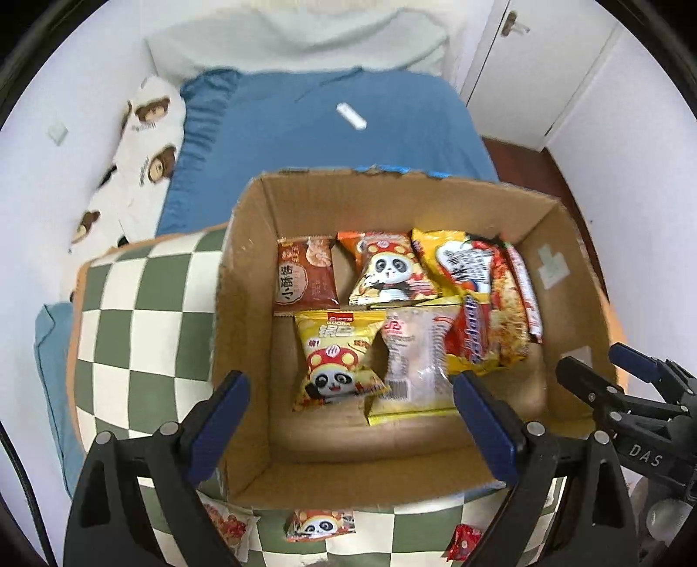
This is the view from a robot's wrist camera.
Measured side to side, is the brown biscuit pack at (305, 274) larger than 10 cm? no
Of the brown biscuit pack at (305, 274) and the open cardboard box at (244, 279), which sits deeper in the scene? the brown biscuit pack
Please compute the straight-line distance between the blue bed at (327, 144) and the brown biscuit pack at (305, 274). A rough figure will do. about 72 cm
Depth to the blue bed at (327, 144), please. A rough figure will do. about 79 cm
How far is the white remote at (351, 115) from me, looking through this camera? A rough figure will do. about 84 cm
